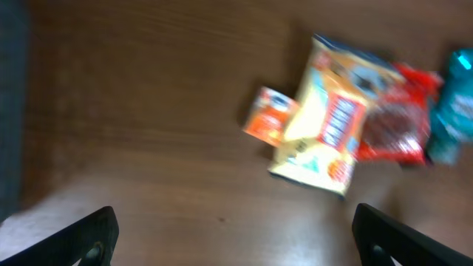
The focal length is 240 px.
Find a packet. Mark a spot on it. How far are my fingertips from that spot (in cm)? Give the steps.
Where the fingertips would meet: pixel (235, 218), depth ≈ 9.5 cm
Packet: pixel (349, 77), depth ≈ 33.5 cm
Forward = object depth - fingertip depth = 33.5 - 9.5 = 24.0 cm
Right of the fingertips ≈ 15.7 cm
Down from the fingertips ≈ -11.3 cm
Total distance = sqrt(forward^2 + right^2 + down^2) = sqrt(24.0^2 + 15.7^2 + (-11.3)^2) = 30.8 cm
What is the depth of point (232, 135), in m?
0.38
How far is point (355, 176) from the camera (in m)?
0.41
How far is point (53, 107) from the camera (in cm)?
34.4
